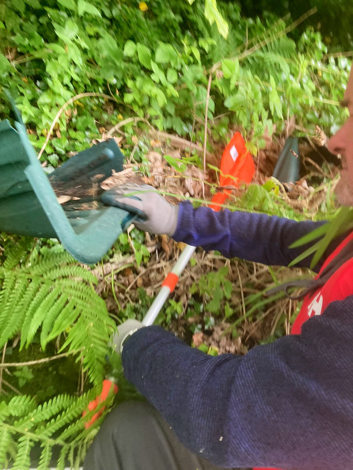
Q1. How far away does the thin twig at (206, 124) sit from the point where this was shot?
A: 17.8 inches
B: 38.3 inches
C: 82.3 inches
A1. B

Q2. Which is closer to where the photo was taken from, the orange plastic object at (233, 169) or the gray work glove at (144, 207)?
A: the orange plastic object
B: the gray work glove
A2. B

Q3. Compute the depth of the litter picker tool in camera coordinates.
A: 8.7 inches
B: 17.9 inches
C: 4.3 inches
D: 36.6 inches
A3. D

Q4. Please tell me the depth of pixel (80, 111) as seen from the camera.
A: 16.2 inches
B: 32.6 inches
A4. B

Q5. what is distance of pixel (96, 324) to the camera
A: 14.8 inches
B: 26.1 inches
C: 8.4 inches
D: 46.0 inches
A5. B

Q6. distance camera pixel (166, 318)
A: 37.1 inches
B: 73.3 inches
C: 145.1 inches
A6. A

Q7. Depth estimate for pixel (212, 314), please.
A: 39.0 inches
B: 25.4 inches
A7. A

